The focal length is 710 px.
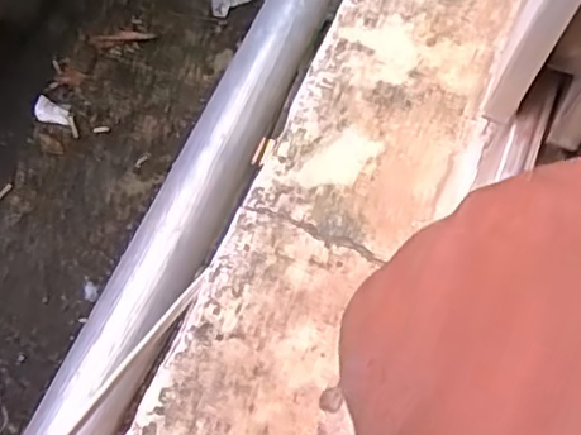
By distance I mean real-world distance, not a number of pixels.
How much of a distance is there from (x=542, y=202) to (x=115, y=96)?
1422 mm

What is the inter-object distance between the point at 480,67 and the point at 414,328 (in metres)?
0.222

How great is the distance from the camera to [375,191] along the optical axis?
31.2 cm

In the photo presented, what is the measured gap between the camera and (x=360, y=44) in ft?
1.171

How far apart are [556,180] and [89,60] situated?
4.906 feet

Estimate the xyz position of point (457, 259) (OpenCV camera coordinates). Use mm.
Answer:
(34, 9, 149)

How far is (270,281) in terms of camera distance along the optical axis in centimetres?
30.0

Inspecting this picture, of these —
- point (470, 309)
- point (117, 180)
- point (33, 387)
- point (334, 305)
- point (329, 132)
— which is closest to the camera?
point (470, 309)

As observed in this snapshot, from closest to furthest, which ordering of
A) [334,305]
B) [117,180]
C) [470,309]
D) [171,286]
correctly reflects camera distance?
1. [470,309]
2. [334,305]
3. [171,286]
4. [117,180]

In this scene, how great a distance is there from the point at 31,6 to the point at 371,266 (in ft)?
4.750

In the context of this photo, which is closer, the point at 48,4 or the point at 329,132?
the point at 329,132

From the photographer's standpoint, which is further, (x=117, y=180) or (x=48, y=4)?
(x=48, y=4)

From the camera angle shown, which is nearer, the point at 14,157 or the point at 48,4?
the point at 14,157

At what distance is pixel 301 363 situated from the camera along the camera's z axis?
0.917 ft

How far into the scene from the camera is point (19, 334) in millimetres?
1241

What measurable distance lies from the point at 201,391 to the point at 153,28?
141.4 centimetres

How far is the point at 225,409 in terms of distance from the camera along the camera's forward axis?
0.903 feet

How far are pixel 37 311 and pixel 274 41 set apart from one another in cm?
81.3

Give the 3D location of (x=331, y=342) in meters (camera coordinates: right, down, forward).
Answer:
(0.016, 0.049, 0.281)

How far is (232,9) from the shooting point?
1.633m

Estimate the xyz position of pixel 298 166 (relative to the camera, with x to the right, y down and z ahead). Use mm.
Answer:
(3, -24, 327)

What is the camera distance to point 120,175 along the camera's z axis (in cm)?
139.9

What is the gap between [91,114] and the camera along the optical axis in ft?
4.787
